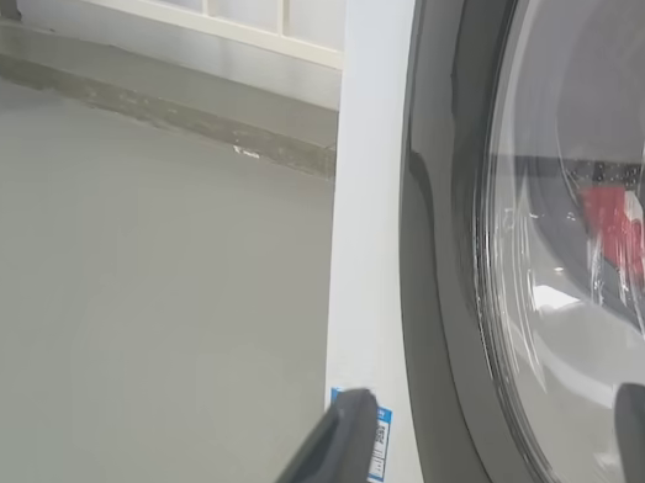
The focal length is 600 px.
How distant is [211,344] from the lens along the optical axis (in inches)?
30.93

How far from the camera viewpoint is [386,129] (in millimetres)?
447

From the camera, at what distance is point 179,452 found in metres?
0.640

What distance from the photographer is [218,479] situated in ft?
2.020

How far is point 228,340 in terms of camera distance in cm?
79.3

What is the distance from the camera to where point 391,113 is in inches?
17.34

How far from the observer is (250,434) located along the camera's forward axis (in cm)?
67.1
